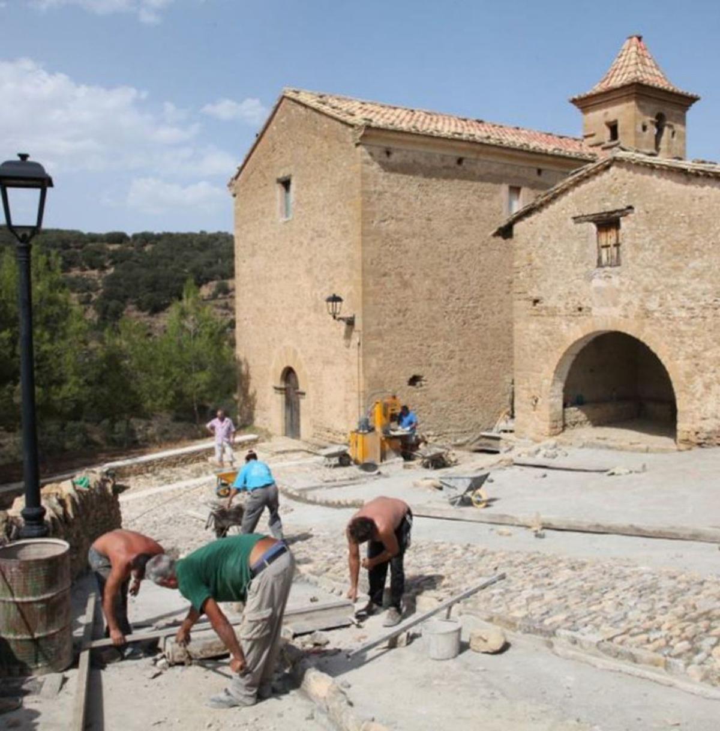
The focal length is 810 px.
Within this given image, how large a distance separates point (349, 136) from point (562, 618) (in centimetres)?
1331

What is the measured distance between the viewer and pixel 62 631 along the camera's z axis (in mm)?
5938

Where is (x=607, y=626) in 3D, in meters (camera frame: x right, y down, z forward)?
(1.97, 2.08, 6.43)

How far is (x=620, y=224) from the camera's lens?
50.5 ft

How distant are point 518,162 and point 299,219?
5580 mm

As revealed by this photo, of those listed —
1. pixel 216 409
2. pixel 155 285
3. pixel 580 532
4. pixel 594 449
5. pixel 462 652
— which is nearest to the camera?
pixel 462 652

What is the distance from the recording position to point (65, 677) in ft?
19.2

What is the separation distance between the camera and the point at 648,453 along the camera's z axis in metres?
15.1

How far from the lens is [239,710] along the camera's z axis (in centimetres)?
552

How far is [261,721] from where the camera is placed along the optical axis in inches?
212

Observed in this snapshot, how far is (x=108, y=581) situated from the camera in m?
6.13

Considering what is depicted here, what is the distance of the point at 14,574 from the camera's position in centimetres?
580

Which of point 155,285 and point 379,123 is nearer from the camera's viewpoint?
point 379,123

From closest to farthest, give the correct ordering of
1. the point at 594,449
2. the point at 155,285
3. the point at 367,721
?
the point at 367,721, the point at 594,449, the point at 155,285

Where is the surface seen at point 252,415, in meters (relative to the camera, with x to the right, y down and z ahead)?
(-3.06, 1.42, 23.12)

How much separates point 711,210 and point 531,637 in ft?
33.0

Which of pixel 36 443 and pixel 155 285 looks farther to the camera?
pixel 155 285

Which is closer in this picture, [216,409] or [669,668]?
[669,668]

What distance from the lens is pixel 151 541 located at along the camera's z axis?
6445 millimetres

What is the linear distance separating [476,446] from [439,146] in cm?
698

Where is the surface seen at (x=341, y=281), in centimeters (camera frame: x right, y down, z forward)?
(-42, -191, 1844)

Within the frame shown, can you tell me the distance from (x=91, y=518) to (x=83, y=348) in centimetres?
1435

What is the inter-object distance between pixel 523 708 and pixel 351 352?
42.9 ft
